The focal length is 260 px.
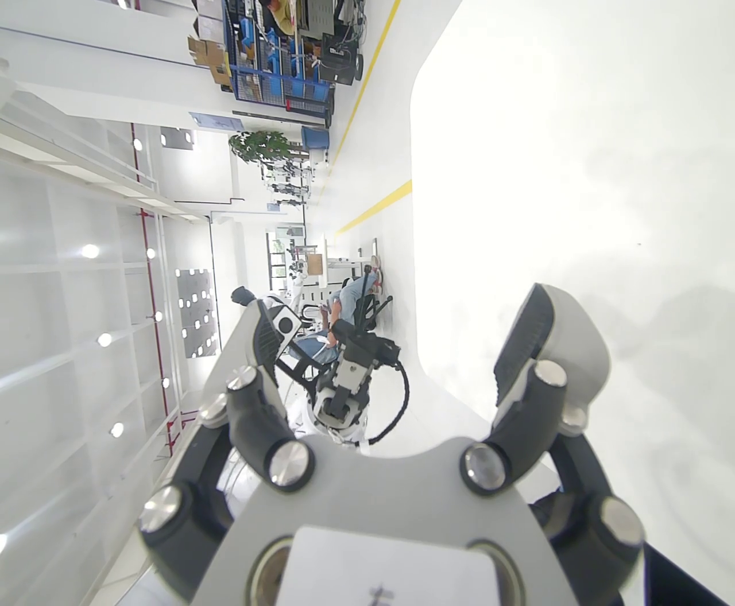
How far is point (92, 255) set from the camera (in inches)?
172.52

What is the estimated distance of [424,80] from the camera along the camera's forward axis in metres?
0.467

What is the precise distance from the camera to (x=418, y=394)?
219.0cm

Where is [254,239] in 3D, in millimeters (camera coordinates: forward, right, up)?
(6490, -3438, 1123)

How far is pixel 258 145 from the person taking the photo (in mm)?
5013

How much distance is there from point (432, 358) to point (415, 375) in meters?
1.866

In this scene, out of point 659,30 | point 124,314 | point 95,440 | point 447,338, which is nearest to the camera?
point 659,30

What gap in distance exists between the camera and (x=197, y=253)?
6.283 m

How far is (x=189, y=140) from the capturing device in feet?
19.076

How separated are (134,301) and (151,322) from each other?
610 mm

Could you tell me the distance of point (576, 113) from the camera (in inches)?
8.79

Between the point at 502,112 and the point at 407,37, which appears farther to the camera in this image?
the point at 407,37

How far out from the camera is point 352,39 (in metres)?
3.025

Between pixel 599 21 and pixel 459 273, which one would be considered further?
pixel 459 273

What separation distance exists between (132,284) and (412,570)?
24.208 ft

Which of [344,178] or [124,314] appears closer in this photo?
[344,178]

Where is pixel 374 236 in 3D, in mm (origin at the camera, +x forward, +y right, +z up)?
(3015, -176, 557)

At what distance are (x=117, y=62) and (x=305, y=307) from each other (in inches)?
183.14

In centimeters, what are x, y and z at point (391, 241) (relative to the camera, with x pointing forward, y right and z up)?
(252.9, 2.2, 41.0)

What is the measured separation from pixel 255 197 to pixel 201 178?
1.179 meters

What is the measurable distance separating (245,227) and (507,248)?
7.326 metres

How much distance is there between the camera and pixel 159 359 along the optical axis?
228.08 inches

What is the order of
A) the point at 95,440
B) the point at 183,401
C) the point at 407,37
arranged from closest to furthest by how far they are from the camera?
the point at 407,37, the point at 95,440, the point at 183,401
